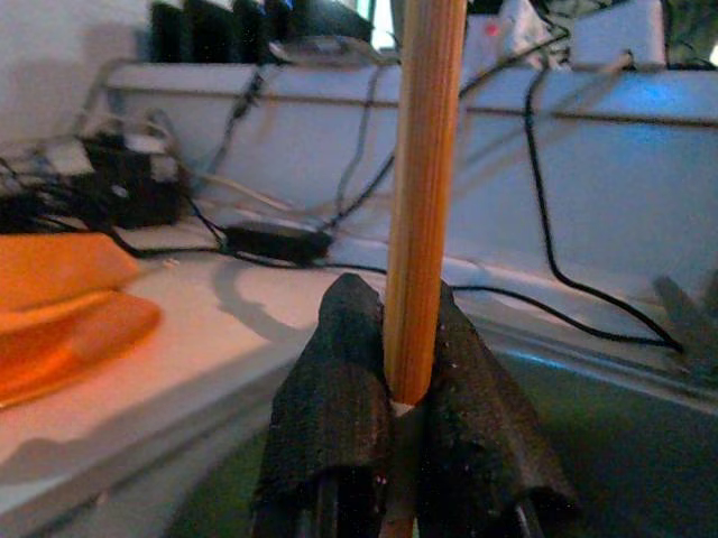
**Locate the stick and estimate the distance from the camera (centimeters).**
(426, 191), 6.3 cm

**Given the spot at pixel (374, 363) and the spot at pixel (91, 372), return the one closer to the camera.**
The spot at pixel (374, 363)

